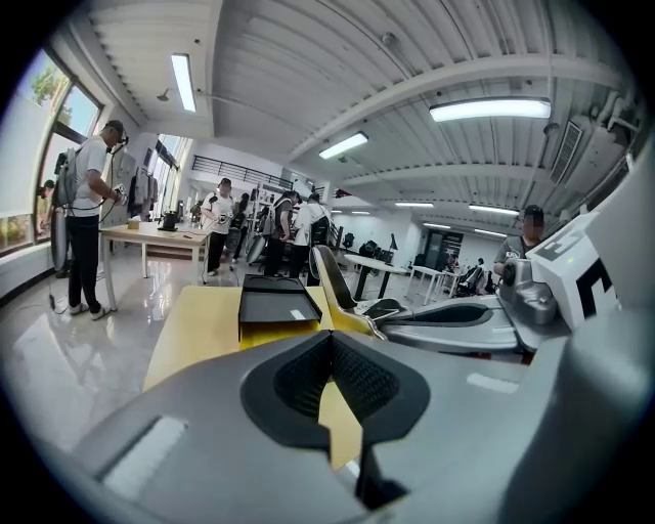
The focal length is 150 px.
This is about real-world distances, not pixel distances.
Euclidean distance the spot at pixel (462, 257) to the spot at pixel (355, 221):
22.9ft
3D dist the spot at pixel (348, 144) to the spot at pixel (348, 180):
12.1ft
greater camera distance (the spot at pixel (348, 144), the spot at pixel (355, 221)):
The spot at pixel (355, 221)
the spot at pixel (390, 132) camera distance:
10.2ft
